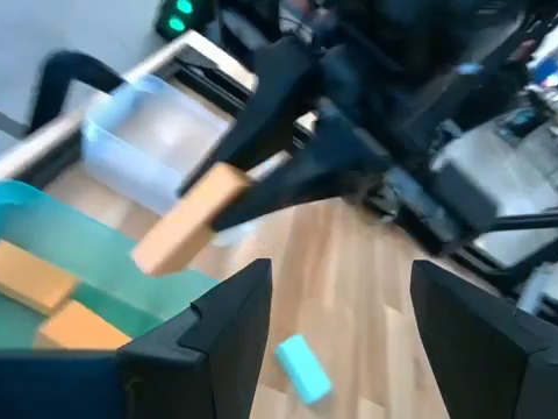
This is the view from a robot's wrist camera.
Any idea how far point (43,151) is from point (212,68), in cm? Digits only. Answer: 33.5
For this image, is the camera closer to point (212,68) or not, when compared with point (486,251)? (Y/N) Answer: Y
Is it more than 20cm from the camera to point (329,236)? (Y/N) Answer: Y
